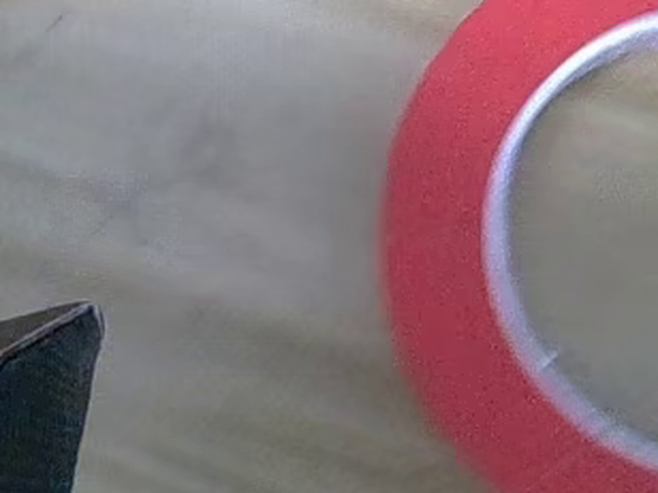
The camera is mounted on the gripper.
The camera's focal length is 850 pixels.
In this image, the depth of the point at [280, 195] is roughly 0.154 m.
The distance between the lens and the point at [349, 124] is 0.155 m.
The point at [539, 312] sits 0.148 m from the camera.
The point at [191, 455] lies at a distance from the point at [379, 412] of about 0.034 m.
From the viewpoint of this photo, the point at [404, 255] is 0.146 m away.
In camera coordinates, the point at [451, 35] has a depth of 0.156 m.
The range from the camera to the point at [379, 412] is 0.148 m.
